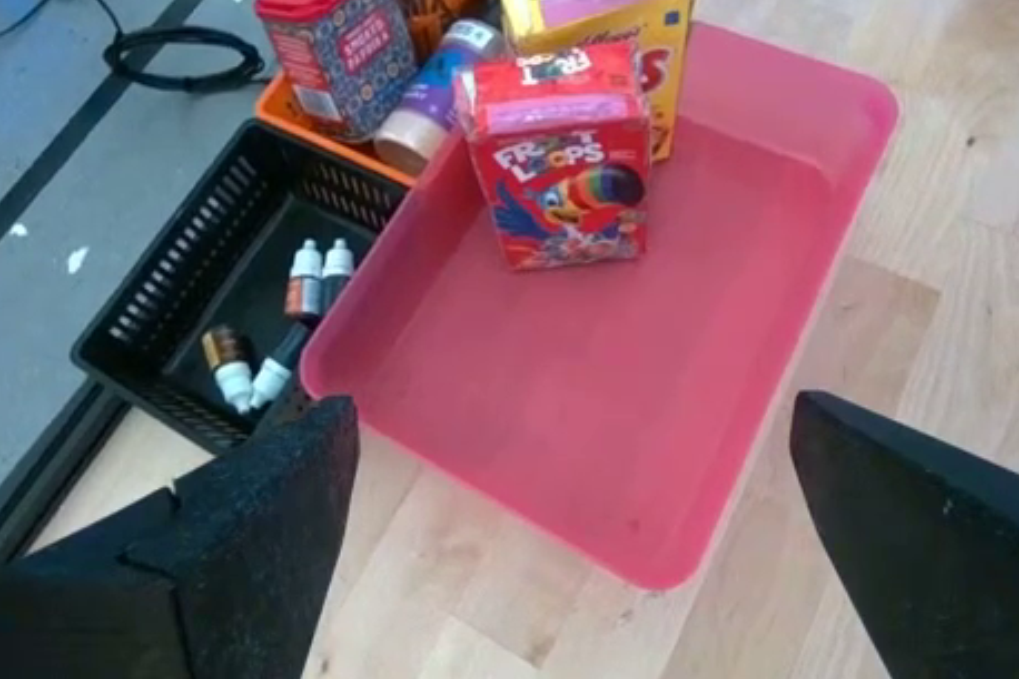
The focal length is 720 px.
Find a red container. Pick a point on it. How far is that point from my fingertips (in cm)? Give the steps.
Where the fingertips would meet: at (568, 418), depth ≈ 11.0 cm
Red container: at (330, 10), depth ≈ 35.0 cm
Forward = object depth - fingertip depth = 35.0 - 11.0 = 24.0 cm
Right of the fingertips ≈ -9.4 cm
Down from the fingertips ≈ -15.7 cm
Total distance = √(forward² + right² + down²) = √(24.0² + (-9.4)² + (-15.7)²) = 30.2 cm
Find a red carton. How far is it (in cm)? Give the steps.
Position in the image: (557, 107)
Opposite edges: (477, 173), (651, 145)
Apparent size = √((651 - 477)² + (173 - 145)²) = 176 px
Actual size ≈ 7.1 cm
Depth = focal length · actual size / apparent size = 720 · 7.1 / 176 = 29.0 cm
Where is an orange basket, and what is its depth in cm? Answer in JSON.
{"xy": [276, 107], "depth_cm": 38.9}
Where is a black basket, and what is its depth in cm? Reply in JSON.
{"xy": [281, 194], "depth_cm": 41.9}
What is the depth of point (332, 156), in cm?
37.1
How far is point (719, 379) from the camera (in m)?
0.355
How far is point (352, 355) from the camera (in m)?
0.352
